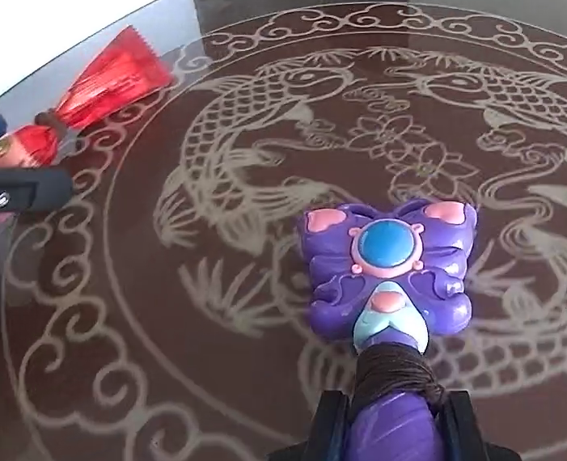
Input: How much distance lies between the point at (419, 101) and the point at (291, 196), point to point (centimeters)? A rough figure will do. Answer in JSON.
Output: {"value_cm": 8}
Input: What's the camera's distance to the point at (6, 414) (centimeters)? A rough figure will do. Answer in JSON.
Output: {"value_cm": 13}
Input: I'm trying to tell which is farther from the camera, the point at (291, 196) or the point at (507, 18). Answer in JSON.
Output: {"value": "point at (507, 18)"}
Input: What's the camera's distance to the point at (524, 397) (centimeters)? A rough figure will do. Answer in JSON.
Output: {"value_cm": 11}
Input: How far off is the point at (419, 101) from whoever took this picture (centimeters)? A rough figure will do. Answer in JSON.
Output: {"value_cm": 20}
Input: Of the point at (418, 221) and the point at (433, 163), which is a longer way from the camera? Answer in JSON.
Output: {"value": "point at (433, 163)"}
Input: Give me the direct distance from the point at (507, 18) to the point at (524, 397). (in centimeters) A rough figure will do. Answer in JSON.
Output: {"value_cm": 24}
